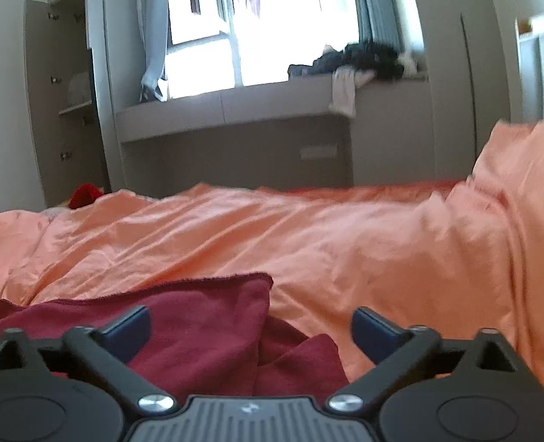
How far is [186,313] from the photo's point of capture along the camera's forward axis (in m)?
0.24

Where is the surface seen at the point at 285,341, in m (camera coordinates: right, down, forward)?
(0.011, 0.087, 0.224)

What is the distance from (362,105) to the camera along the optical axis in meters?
1.54

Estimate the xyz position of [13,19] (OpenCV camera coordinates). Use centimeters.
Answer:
(-159.7, -131.2, 124.6)

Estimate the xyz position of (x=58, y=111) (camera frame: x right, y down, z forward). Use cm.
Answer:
(-144.1, -76.6, 177.6)

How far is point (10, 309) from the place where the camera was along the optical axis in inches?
11.94

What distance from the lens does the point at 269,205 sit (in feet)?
2.06

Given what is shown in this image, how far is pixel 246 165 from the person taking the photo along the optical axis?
7.391 ft

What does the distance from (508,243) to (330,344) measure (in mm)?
244

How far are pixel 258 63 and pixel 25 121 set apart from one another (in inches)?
66.50

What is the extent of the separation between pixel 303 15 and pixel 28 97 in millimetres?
2038

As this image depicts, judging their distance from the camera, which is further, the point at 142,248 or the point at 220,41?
the point at 220,41

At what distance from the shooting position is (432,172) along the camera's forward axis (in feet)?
5.27

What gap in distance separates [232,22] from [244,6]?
302mm

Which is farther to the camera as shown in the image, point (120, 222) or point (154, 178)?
point (154, 178)

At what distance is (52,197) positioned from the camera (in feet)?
5.79

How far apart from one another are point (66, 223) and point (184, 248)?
44.5 centimetres

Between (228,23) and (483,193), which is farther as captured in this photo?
(228,23)

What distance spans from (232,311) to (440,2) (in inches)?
75.85

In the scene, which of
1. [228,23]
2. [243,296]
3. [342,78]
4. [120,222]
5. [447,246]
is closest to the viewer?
[243,296]

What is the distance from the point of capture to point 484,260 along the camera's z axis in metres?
0.27

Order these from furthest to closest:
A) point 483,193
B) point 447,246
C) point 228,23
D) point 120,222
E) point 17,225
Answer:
point 228,23
point 17,225
point 120,222
point 483,193
point 447,246

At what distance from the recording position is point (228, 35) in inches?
81.83
